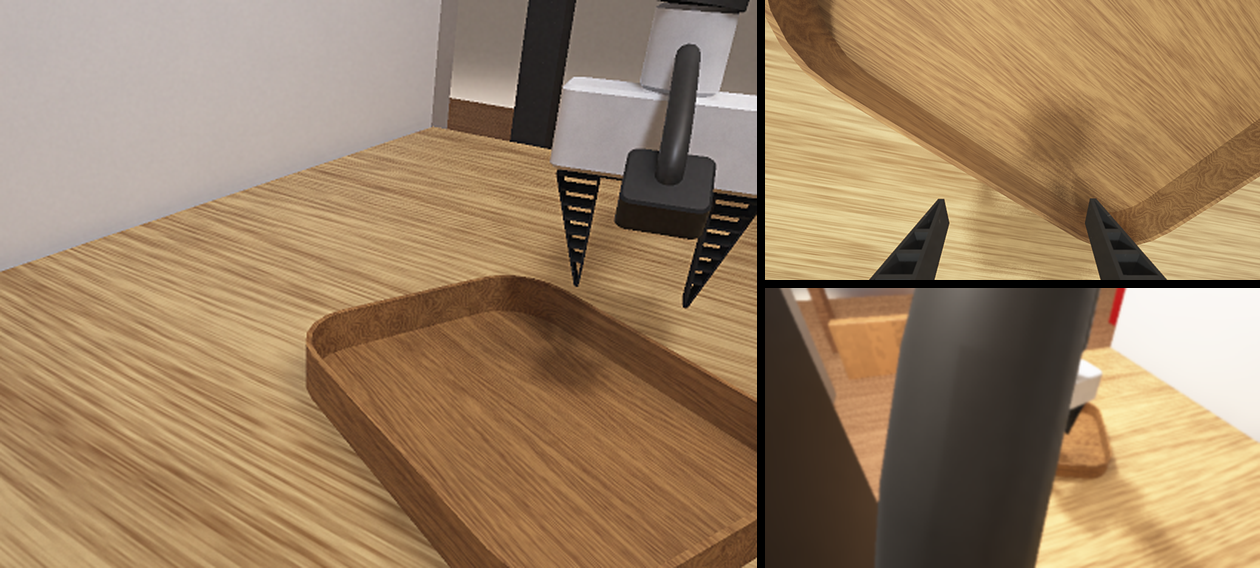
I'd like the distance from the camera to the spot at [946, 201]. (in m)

0.228

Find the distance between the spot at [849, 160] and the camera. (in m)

0.206

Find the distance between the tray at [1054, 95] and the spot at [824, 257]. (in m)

0.295

